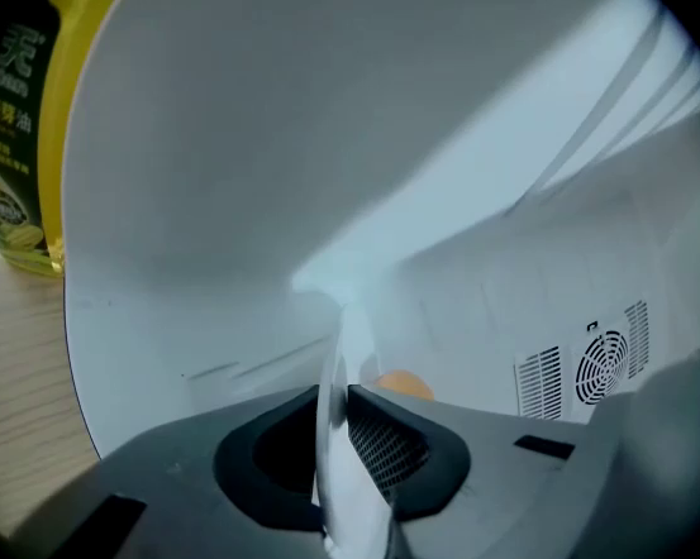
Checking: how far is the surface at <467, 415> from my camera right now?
5.9cm

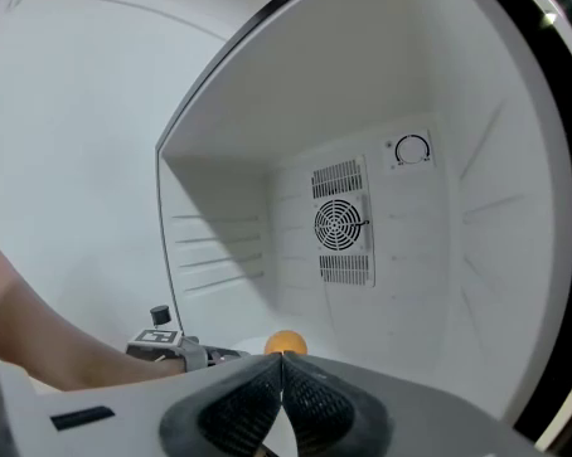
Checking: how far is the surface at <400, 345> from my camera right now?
22.4cm

